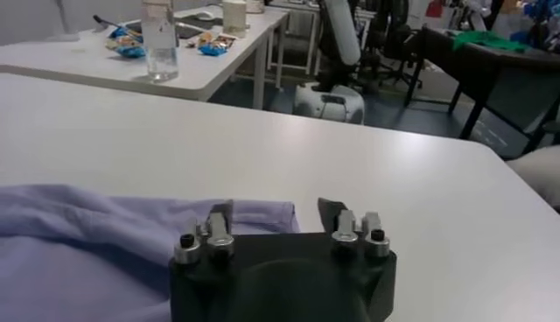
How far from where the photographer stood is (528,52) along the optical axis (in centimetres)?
193.2

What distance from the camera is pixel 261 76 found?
1853mm

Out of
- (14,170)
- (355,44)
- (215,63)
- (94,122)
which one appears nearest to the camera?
(14,170)

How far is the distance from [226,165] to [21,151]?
275 millimetres

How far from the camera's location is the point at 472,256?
32.0 cm

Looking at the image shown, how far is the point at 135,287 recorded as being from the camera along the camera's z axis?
24.5 centimetres

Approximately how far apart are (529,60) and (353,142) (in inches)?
75.85

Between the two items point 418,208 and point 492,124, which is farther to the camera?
point 492,124

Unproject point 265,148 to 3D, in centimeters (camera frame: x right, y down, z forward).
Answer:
(-2.8, -2.5, 46.4)

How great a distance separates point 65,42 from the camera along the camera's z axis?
2.884 ft

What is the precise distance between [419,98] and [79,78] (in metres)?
3.288

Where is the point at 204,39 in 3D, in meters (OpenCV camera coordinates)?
(-0.271, -0.427, 0.991)

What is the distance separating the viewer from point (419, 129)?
8.592ft

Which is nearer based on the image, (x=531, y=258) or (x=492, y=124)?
(x=531, y=258)

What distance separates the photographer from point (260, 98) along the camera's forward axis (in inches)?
76.35

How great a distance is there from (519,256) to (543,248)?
0.042 metres

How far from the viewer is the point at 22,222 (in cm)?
28.0

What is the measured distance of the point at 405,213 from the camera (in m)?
0.370

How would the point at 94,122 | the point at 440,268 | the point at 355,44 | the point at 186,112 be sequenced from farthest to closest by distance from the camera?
the point at 355,44 → the point at 186,112 → the point at 94,122 → the point at 440,268

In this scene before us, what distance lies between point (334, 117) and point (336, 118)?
15 mm

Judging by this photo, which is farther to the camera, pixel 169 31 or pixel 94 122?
pixel 169 31

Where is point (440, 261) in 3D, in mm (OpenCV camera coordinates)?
(169, 104, 310)

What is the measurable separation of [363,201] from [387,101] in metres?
3.029
